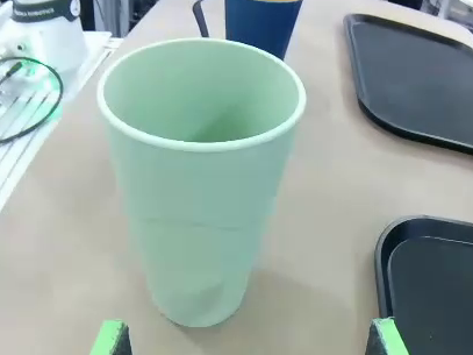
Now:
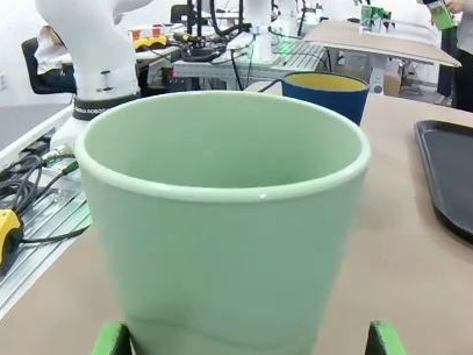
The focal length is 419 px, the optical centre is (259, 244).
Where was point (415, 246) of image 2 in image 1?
[341, 133]
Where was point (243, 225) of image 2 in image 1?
[234, 154]
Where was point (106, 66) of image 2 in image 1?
out of view
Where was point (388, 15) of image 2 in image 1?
out of view
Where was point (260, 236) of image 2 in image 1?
[244, 159]
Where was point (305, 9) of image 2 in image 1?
out of view
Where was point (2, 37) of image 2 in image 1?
out of view
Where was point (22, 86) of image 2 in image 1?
out of view
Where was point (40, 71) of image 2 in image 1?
out of view
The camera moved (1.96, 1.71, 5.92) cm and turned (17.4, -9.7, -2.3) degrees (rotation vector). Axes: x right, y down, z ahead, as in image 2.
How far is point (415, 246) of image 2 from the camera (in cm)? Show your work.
Same point in image 1: (341, 133)
Lens distortion: too large to triangulate
Depth ≈ 35.4 cm
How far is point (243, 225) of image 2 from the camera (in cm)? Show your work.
Same point in image 1: (234, 154)
Lens distortion: small
With the camera's turn undone = (234, 154) rotated by (-17.4, 9.7, 2.3) degrees = (307, 283)
Parallax in x = 307 − 243 = 64 px
Pixels from centre = 307 − 259 = 48 px
Depth = (focal length × move right − pixels from centre × move ahead) / parallax = (419 × 1.96 − 48 × 5.92) / 64 = (821.24 − 284.16) / 64 = 537.08 / 64 = 8.4 cm
